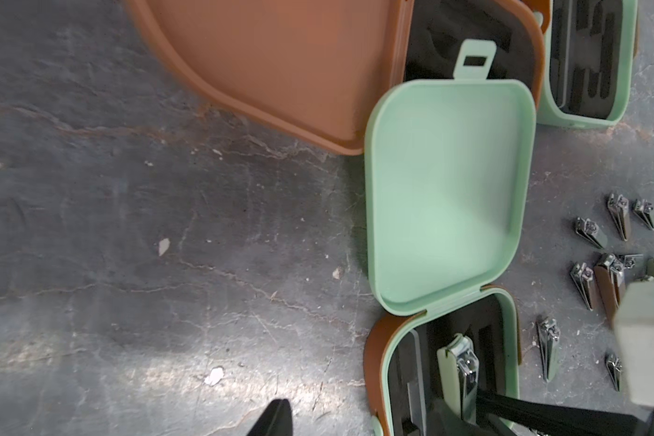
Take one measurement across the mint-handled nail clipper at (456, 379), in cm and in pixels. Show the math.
Real span ≈ 2.1 cm
Endpoints: (441, 382), (478, 376)
Span in pixels = √((478 - 441)² + (382 - 376)²) = 37 px
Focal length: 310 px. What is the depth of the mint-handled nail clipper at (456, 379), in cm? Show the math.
Distance from the camera = focal length · real span / span in pixels = 310 · 2.1 / 37 = 17.6 cm
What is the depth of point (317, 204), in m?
0.157
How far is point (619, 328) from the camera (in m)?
0.098
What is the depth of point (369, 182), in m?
0.136
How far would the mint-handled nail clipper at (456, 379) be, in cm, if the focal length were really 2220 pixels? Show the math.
Distance from the camera = focal length · real span / span in pixels = 2220 · 2.1 / 37 = 126.0 cm
